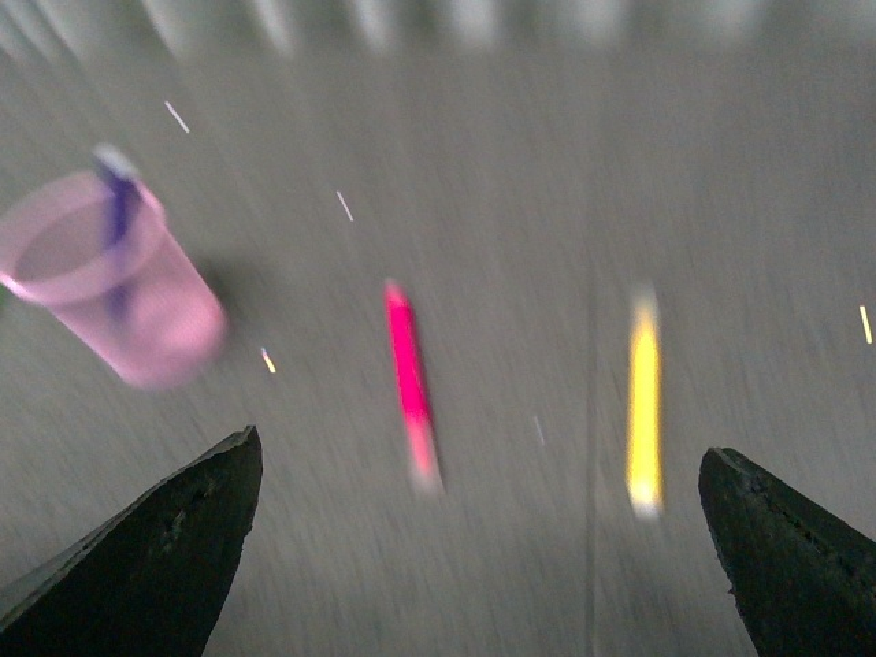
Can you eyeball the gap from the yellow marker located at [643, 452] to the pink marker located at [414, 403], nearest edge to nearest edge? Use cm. 8.7 centimeters
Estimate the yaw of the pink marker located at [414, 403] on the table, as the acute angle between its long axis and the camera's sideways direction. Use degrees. 80°
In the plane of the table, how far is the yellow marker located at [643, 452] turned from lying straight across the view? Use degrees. 81°
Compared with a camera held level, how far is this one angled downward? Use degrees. 61°
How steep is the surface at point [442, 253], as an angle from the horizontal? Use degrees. 0°
